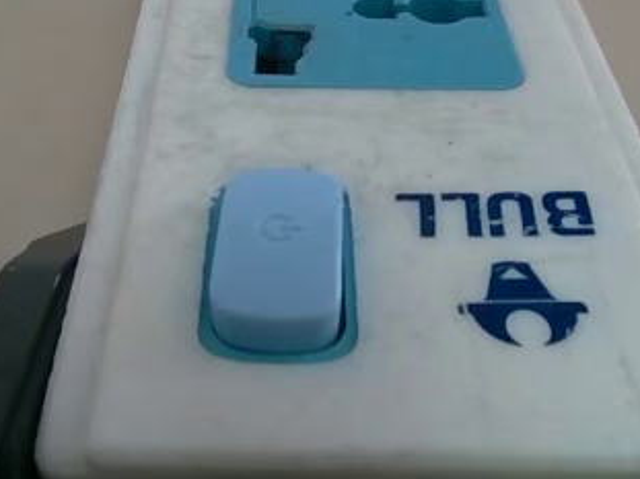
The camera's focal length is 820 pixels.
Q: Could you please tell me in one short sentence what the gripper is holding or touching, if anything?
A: The gripper doesn't appear to be holding anything.
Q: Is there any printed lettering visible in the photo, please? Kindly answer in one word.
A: Yes
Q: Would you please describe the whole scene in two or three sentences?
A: A close-up shows a white power strip with a light blue rocker switch and part of a blue socket panel at the top. Beside the switch, the word BULL and a bull's head logo are printed in dark blue, and both appear upside down. A dark object is partly visible at the left edge, and the background is a plain brownish-grey surface.
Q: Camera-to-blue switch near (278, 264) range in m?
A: It's about 0.066 metres away.
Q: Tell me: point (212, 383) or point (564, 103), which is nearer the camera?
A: Point (212, 383), by the look of it.
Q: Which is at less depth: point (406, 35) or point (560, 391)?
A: Point (560, 391) is the nearer one.
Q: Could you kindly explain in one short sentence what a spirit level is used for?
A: A spirit level is used to check whether a surface is perfectly horizontal or vertical.
